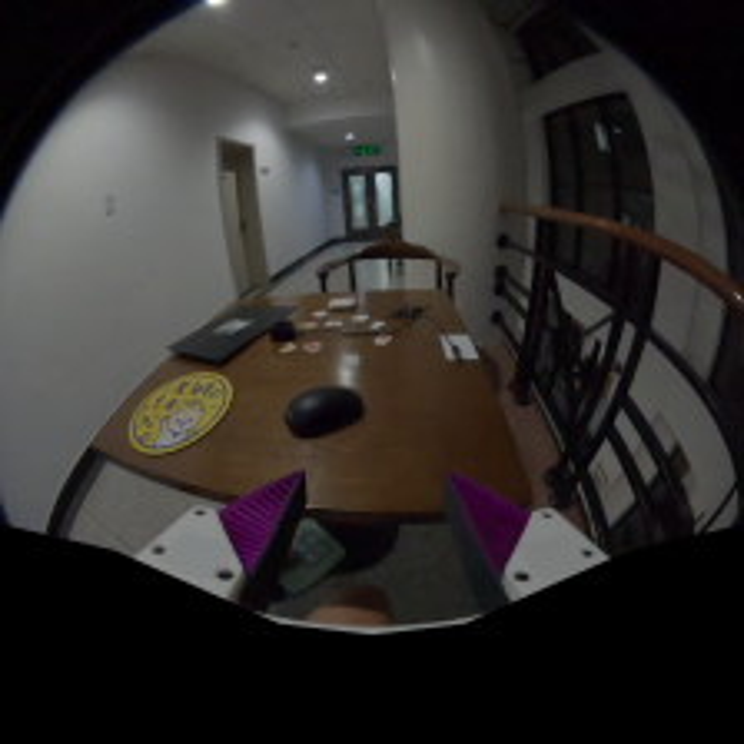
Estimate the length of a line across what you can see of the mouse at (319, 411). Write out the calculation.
Actual size ~ 10.8 cm
Endpoints: (283, 411), (363, 411)
Size in the image = 363 - 283 = 80 px
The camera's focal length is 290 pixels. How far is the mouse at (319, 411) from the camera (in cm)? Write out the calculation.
Distance = focal length * actual size / size in the image = 290 * 10.8 / 80 = 39.1 cm
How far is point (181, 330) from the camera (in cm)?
208.8
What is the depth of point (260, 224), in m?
3.235
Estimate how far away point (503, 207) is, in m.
1.247
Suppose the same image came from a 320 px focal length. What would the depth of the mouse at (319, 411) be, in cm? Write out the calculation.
Distance = focal length * actual size / size in the image = 320 * 10.8 / 80 = 43.2 cm
